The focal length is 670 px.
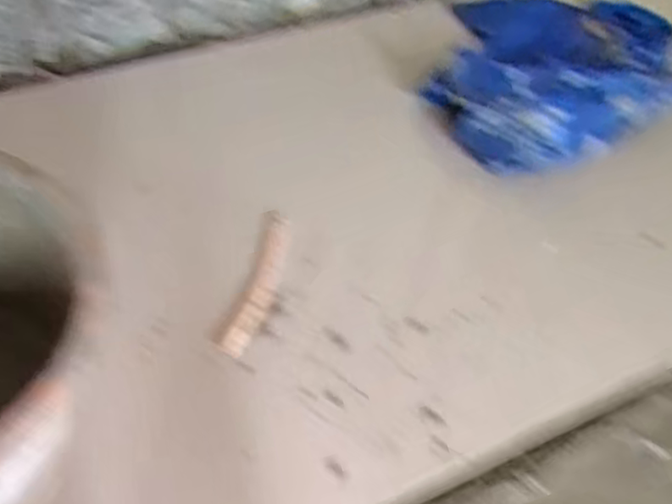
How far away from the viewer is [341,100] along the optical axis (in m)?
0.882

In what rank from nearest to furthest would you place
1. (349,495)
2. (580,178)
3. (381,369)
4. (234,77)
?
(349,495), (381,369), (580,178), (234,77)

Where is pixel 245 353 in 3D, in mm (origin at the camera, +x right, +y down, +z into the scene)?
(-74, 83, 534)

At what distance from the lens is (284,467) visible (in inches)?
18.93

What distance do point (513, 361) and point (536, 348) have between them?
2.9cm

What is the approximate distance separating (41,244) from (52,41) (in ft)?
2.002

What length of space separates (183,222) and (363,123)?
0.271 m

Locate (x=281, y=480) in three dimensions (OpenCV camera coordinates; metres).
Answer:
(-0.039, 0.167, 0.476)

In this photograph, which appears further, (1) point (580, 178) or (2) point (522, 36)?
(2) point (522, 36)

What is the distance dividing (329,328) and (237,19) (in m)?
0.640

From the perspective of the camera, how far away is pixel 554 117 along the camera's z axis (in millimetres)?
715

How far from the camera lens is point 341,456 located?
491mm

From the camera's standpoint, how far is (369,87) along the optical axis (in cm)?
88.5

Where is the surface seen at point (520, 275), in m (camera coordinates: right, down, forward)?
(0.169, 0.023, 0.639)

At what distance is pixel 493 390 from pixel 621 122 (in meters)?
0.403

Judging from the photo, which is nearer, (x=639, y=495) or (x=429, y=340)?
(x=639, y=495)

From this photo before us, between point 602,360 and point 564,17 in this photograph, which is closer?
point 602,360

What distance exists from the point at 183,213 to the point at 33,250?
465 millimetres

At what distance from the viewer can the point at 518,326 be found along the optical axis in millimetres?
600

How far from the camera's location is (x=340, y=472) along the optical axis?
0.483 metres

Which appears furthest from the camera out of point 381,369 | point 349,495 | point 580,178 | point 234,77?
point 234,77

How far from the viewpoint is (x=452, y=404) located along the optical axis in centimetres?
53.6

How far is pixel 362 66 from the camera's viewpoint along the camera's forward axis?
884mm
